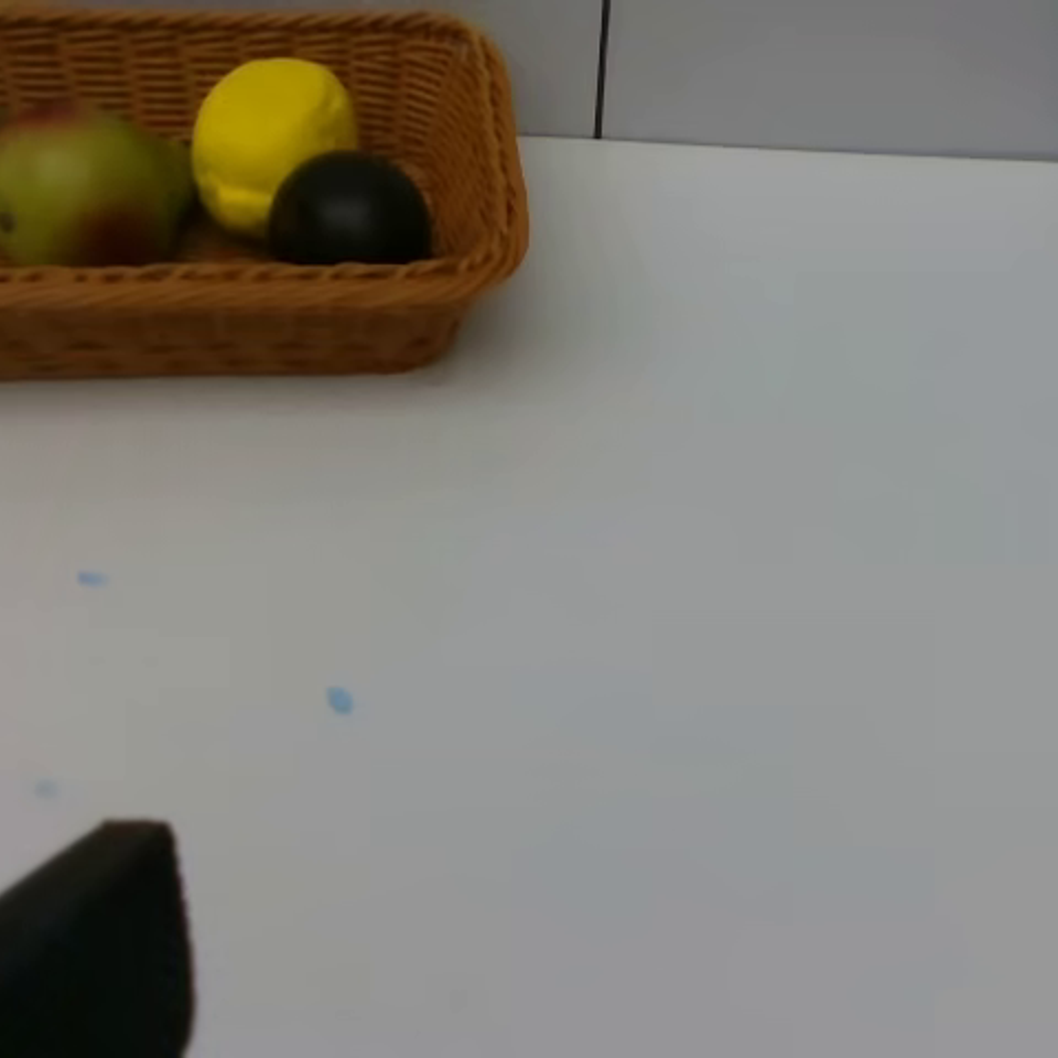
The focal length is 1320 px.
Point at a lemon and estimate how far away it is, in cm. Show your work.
Location: (278, 111)
Opposite edges: (201, 194), (331, 73)
Span in the image = sqrt((331 - 201)^2 + (194 - 73)^2) = 178 px
Actual span ≈ 7.4 cm
Distance = focal length * actual span / span in the image = 1320 * 7.4 / 178 = 54.9 cm
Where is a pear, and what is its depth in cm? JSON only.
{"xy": [82, 188], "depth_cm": 49.7}
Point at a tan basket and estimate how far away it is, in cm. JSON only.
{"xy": [223, 309], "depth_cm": 47.8}
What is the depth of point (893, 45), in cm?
65.2
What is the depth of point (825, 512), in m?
0.52
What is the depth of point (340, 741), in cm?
43.3
